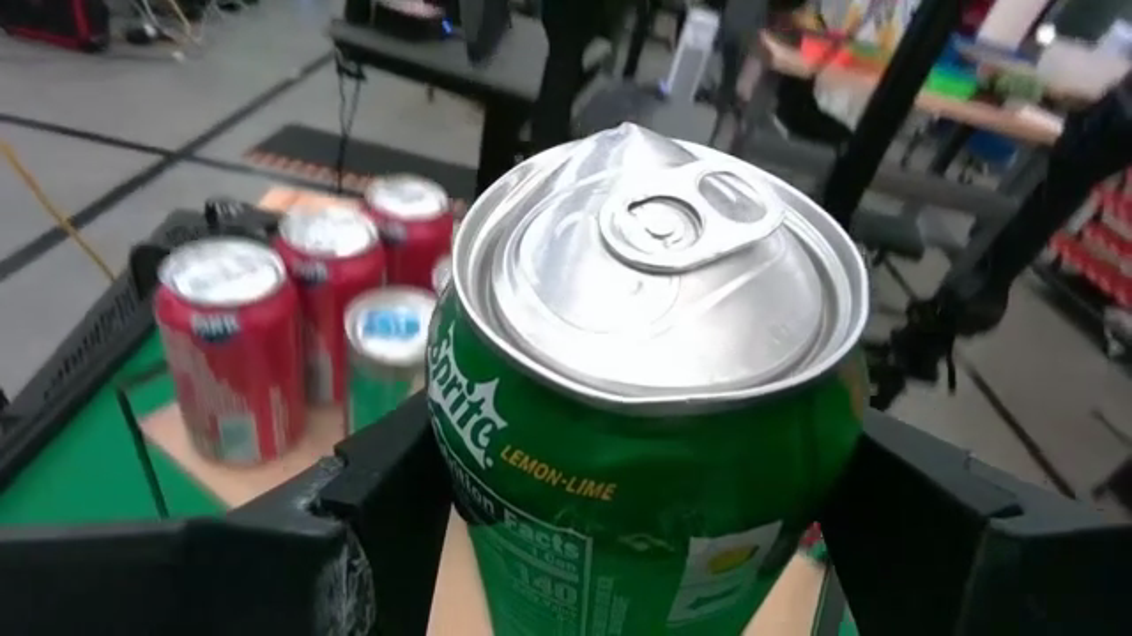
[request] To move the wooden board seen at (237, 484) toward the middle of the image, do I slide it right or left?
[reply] right
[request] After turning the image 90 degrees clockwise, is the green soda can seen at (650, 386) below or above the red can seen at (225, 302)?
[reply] below
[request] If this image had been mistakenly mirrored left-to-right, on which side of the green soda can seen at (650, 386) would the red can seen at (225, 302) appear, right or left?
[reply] right
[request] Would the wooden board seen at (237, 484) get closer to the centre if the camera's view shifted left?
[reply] yes
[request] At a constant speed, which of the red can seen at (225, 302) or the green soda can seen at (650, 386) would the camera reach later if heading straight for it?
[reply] the red can
